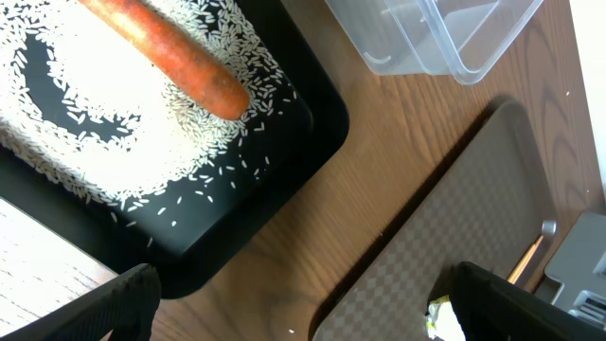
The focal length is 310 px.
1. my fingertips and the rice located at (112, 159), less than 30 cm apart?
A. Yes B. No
A. Yes
